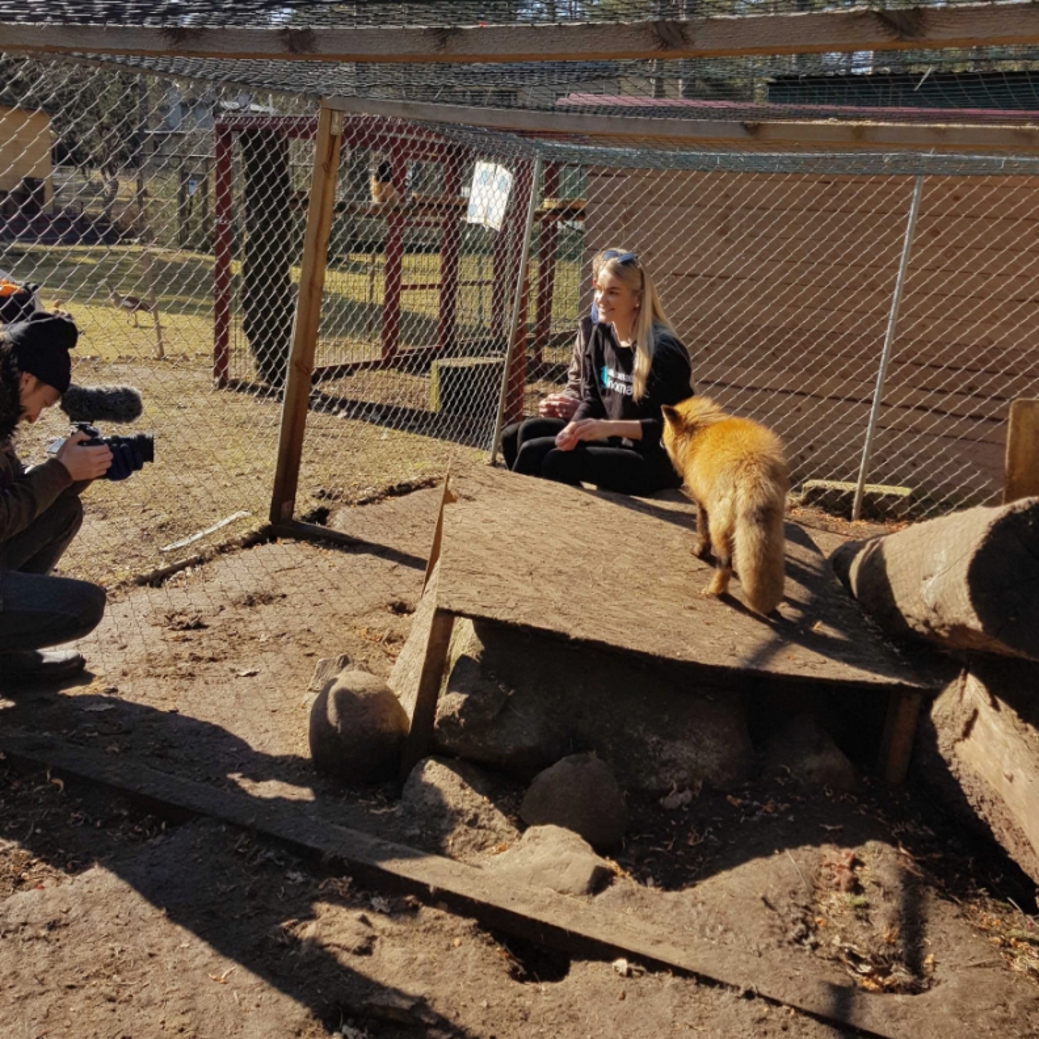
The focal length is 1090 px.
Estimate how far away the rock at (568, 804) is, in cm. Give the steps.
Edge pixels: (520, 806), (626, 806)
Physical size ≈ 29.1 cm
Size in pixels = 626 − 520 = 106 px
Depth = focal length × physical size / size in pixels = 1090 × 29.1 / 106 = 299.2 cm
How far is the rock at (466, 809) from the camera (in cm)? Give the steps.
Edge pixels: (406, 827), (518, 828)
Physical size ≈ 30.7 cm
Size in pixels = √((518 − 406)² + (828 − 827)²) = 112 px
Depth = focal length × physical size / size in pixels = 1090 × 30.7 / 112 = 298.8 cm
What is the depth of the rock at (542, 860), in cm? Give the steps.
Edge pixels: (497, 855), (606, 884)
Physical size ≈ 28.2 cm
Size in pixels = √((606 − 497)² + (884 − 855)²) = 113 px
Depth = focal length × physical size / size in pixels = 1090 × 28.2 / 113 = 272.0 cm
